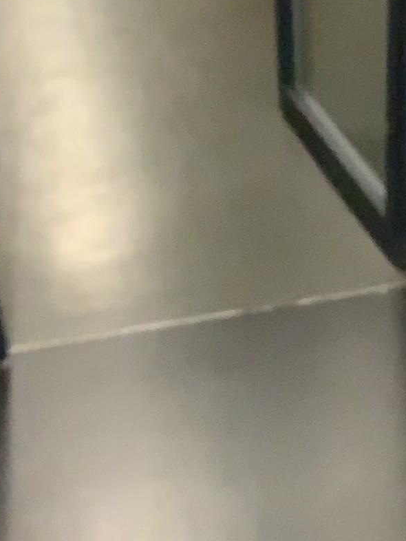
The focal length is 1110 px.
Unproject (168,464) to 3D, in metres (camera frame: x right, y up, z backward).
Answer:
(-0.06, -0.34, -1.99)

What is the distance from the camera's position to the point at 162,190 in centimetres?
281

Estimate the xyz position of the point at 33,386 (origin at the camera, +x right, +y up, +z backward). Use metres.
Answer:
(-0.33, -0.22, -2.20)

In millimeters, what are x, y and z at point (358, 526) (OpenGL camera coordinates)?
(253, -412, -1823)

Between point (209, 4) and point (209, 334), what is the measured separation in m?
1.98

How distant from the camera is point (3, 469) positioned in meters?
2.01

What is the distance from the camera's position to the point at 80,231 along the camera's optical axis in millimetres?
2660

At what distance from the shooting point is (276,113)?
3.14m

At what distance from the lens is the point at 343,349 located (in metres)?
2.21

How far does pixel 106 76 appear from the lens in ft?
11.3

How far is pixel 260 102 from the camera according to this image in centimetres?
322

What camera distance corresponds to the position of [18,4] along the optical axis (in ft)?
13.4

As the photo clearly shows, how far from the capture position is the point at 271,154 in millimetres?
2938
